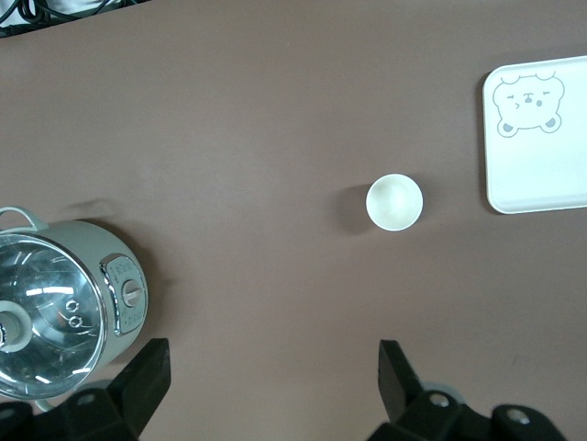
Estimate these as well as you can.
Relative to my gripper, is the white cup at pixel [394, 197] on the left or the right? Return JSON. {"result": "right"}
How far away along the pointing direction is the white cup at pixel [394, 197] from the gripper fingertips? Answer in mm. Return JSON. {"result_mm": 408}
